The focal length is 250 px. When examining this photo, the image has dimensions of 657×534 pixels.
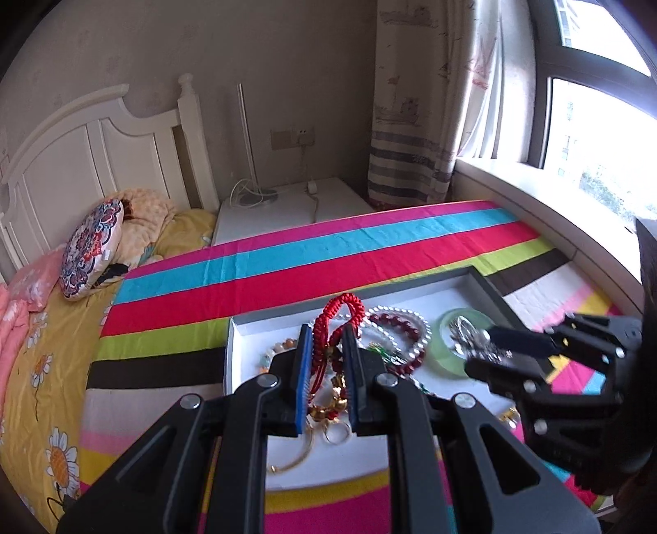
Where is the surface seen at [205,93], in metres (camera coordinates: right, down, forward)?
(-0.458, -0.663, 0.699)

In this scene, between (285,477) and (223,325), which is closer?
(285,477)

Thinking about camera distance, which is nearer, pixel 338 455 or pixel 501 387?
pixel 501 387

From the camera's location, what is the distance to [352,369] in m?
0.09

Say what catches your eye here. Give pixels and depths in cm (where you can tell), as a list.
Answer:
- white jewelry tray (242, 333): 25.2 cm
- red braided cord bracelet (336, 325)

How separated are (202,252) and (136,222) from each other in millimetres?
551

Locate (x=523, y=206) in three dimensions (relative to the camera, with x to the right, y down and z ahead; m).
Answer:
(0.434, -0.141, 0.427)

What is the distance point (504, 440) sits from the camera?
4.6 cm

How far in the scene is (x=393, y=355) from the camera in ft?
0.73

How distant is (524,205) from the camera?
0.42 metres

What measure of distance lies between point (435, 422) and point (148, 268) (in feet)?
1.55

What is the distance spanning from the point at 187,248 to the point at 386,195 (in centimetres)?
67.1

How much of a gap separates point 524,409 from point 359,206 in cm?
78.3

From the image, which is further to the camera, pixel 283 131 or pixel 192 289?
pixel 283 131

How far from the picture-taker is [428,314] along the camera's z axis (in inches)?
10.48

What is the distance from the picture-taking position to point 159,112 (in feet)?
2.19

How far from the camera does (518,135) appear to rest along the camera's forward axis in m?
0.60

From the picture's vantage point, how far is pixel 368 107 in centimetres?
90.5
